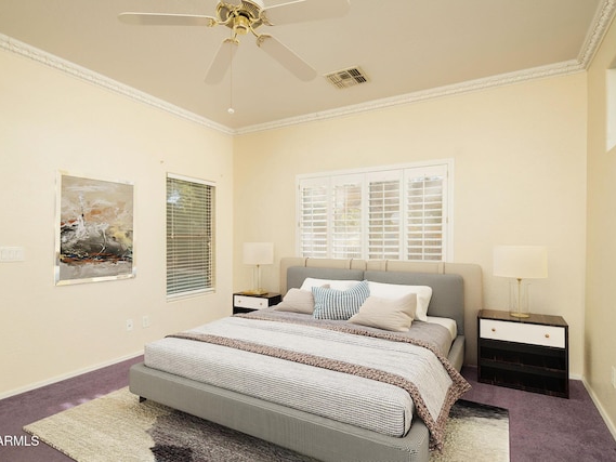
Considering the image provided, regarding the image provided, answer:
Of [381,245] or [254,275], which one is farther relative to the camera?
[254,275]

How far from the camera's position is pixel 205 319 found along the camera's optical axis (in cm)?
499

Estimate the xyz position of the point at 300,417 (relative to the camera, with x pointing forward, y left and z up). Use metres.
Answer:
(2.03, 0.04, -1.07)

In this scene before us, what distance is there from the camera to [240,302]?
4799 millimetres

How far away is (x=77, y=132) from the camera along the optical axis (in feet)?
11.6

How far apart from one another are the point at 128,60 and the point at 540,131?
406 centimetres

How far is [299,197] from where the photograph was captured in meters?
4.88

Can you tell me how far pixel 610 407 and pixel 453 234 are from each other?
1.91 m

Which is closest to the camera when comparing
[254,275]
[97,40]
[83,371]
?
[97,40]

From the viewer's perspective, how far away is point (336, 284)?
400cm

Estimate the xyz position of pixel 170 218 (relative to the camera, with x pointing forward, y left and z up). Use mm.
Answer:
(4567, 1778, 168)

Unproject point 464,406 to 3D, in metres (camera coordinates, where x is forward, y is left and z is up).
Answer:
(2.86, -1.27, -1.42)

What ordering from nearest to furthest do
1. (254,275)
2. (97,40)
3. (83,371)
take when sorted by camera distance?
1. (97,40)
2. (83,371)
3. (254,275)

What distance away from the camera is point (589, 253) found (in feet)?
10.6

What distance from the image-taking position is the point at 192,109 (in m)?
4.60

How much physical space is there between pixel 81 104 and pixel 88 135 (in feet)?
1.01

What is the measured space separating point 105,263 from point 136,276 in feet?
1.36

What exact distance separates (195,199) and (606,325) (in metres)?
4.60

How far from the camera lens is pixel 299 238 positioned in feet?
16.0

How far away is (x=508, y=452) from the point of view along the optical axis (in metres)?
2.25

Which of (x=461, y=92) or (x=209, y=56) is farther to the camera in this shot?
(x=461, y=92)

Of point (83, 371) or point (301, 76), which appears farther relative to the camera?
point (83, 371)

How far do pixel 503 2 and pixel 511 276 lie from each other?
7.16 ft
